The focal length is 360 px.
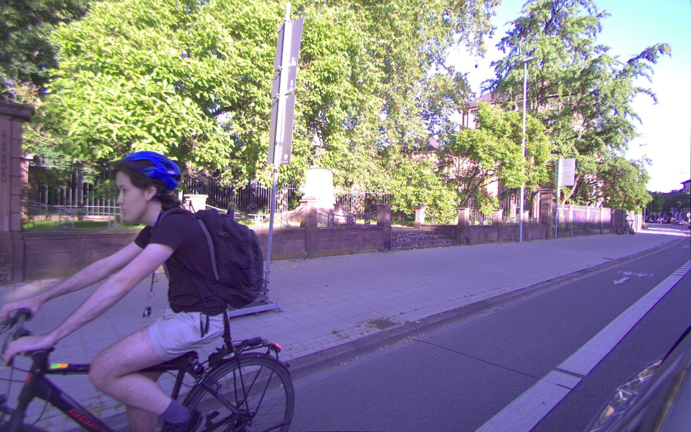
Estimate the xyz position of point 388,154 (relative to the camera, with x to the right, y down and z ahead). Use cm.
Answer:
(517, -600, 3879)

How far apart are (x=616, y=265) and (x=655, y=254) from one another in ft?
19.2

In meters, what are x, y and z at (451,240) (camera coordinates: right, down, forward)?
(4.49, 1.11, 14.48)

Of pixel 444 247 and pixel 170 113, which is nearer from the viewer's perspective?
pixel 170 113

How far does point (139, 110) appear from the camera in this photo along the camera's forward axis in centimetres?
544

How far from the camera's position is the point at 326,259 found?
908cm

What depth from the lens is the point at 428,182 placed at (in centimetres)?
1883

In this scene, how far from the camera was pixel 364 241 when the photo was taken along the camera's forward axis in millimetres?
10786

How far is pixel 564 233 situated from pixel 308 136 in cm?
1929

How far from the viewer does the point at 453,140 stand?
1900 centimetres

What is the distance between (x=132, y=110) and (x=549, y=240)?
18851mm

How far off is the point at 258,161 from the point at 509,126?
41.9ft

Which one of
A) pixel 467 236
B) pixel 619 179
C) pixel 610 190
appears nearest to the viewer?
pixel 467 236

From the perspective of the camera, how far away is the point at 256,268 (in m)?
7.51

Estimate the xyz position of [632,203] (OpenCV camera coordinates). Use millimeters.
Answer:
(28997, -752, 35533)

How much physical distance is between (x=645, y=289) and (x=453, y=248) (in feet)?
19.3

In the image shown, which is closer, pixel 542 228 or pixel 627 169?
pixel 542 228

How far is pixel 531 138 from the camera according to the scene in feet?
59.8

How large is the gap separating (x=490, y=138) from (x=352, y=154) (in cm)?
1066

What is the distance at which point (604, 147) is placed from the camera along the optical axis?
87.2 ft

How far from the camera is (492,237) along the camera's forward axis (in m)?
16.0

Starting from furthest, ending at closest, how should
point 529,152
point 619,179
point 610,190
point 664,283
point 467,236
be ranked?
point 610,190 > point 619,179 > point 529,152 > point 467,236 > point 664,283

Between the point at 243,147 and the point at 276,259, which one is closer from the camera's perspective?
the point at 243,147
